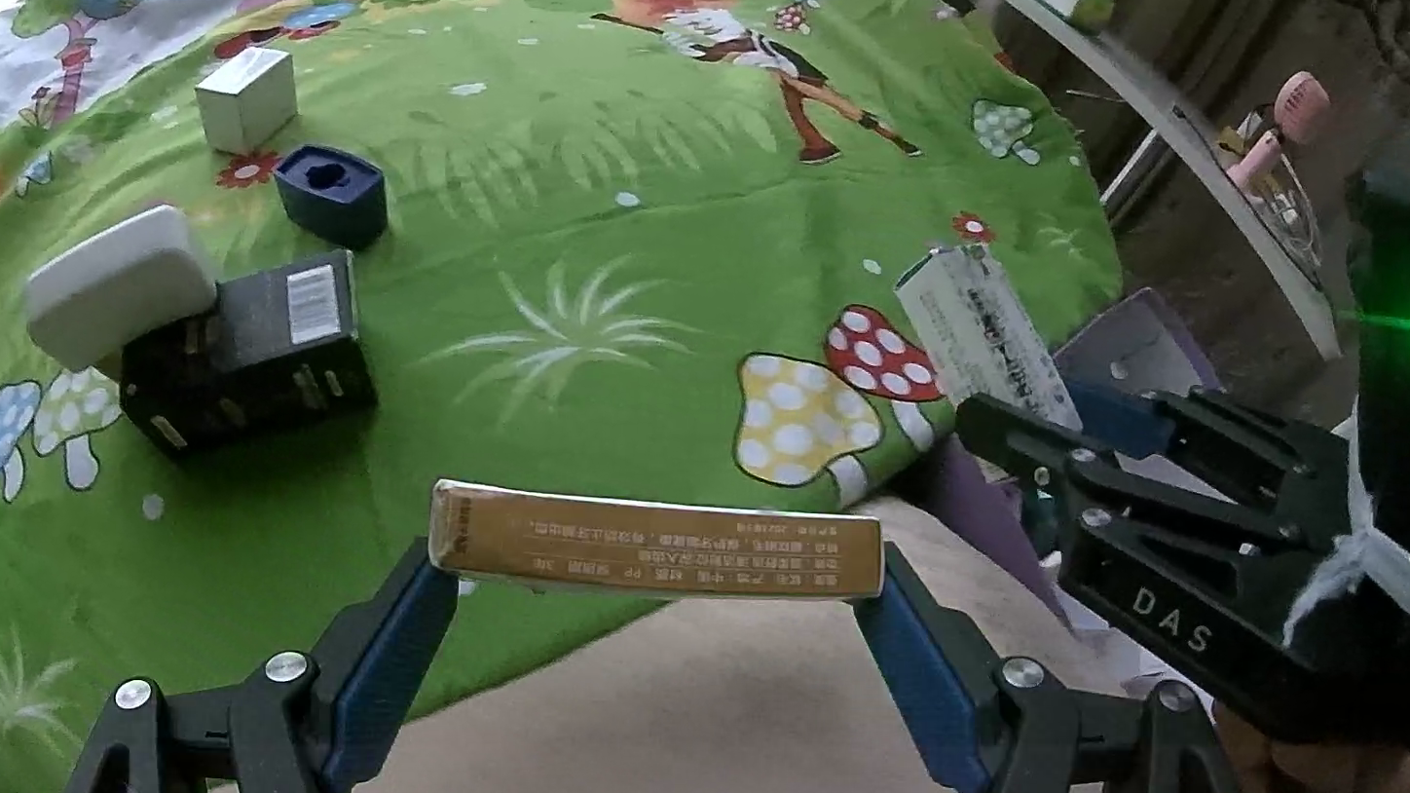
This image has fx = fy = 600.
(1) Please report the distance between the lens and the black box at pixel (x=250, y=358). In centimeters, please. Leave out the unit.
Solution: 14.3
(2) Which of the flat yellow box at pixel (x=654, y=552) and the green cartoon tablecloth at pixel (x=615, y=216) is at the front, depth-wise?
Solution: flat yellow box
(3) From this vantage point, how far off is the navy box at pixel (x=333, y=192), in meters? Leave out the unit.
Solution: 0.201
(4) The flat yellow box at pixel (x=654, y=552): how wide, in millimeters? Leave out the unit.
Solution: 15
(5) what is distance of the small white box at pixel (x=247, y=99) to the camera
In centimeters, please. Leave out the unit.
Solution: 21.6
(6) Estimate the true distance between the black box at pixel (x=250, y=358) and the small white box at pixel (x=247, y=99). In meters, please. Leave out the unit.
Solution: 0.167
